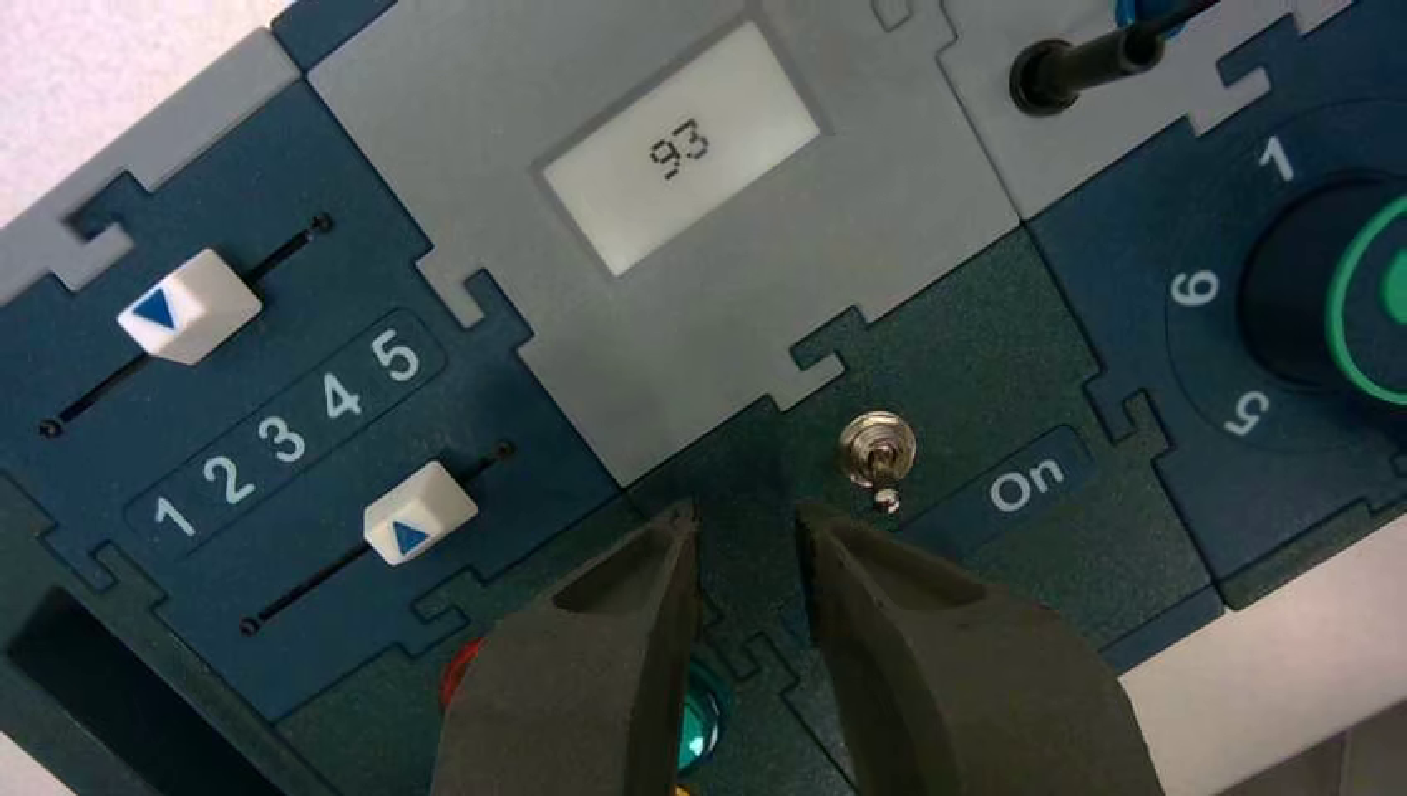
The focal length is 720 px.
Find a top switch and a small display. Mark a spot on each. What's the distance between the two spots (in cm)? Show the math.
Top switch: at (193, 310), depth ≈ 12.1 cm
Small display: at (720, 123), depth ≈ 13.4 cm
Gap across the image ≈ 9.7 cm
Depth gap = 13.4 - 12.1 = 1.3 cm
Total distance = √(gap across the image² + depth gap²) = √(9.7² + 1.3²) = 9.8 cm
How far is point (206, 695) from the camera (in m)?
0.16
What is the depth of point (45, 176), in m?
0.13
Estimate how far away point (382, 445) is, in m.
0.14
